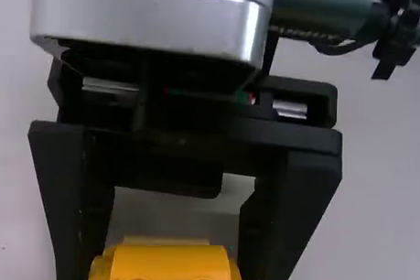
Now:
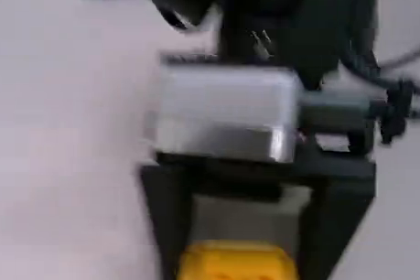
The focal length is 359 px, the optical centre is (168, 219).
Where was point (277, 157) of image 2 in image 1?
moved
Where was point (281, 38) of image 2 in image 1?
moved
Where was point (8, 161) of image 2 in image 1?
out of view
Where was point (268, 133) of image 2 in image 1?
moved
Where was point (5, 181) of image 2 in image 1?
out of view
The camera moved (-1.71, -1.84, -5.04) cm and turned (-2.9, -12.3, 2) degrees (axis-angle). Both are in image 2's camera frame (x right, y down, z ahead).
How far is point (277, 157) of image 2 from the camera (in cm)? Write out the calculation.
Same point in image 1: it moved, so can't triangulate
Depth by eye ≈ 11.8 cm
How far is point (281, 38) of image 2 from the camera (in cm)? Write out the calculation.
Same point in image 1: it moved, so can't triangulate
Depth by eye ≈ 15.4 cm
